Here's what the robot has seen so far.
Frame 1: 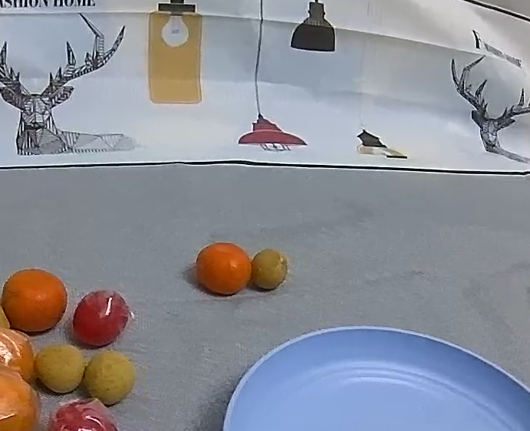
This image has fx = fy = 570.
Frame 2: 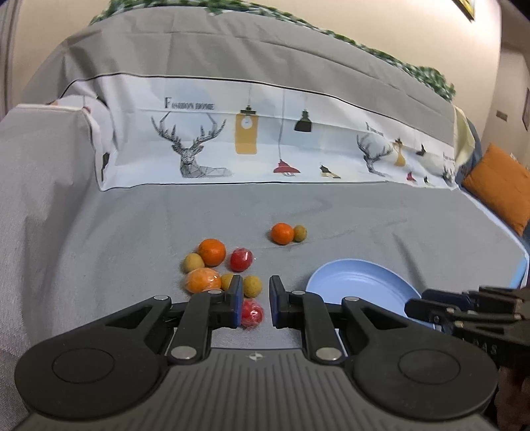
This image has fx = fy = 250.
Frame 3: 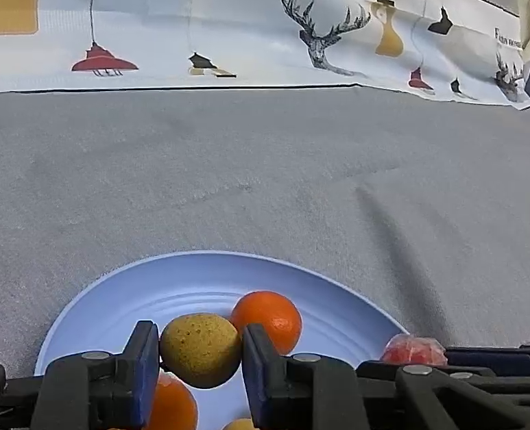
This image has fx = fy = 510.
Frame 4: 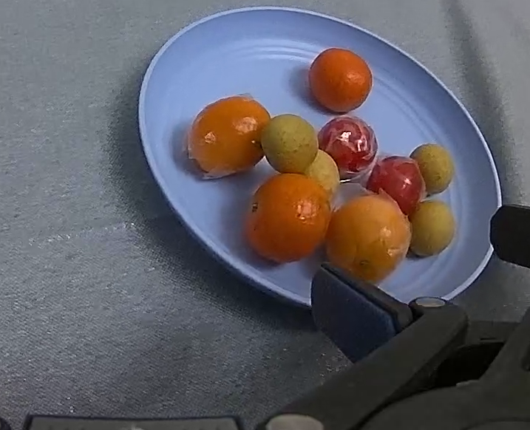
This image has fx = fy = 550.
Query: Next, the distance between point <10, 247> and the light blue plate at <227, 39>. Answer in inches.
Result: 6.8 in
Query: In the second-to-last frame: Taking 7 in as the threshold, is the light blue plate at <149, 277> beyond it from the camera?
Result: yes
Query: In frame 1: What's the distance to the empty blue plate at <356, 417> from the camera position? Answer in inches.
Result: 11.3 in
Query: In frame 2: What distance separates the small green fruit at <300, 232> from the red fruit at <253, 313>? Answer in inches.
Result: 7.5 in
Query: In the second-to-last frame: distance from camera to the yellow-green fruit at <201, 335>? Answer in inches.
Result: 5.6 in
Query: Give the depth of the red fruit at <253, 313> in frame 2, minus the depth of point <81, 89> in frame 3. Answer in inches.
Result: -9.3 in
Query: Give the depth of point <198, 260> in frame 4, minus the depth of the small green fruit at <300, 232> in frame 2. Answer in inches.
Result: -6.9 in
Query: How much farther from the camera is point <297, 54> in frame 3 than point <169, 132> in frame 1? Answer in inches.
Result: 5.5 in
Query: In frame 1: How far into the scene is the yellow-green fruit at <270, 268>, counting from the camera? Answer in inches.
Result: 15.3 in
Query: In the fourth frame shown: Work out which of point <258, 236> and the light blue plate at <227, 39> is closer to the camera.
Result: point <258, 236>
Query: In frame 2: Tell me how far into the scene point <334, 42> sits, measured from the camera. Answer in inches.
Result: 23.9 in
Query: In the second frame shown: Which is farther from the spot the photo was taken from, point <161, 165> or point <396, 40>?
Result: point <396, 40>
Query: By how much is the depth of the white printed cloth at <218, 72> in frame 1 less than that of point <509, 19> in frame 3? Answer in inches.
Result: 16.8 in
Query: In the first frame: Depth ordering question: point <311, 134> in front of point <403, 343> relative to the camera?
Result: no
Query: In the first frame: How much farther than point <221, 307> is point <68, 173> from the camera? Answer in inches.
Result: 5.3 in
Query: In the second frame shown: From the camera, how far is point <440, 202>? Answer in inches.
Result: 29.9 in
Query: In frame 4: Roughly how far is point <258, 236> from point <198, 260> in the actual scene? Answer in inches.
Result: 1.2 in
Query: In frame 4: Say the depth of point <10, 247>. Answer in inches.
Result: 8.3 in
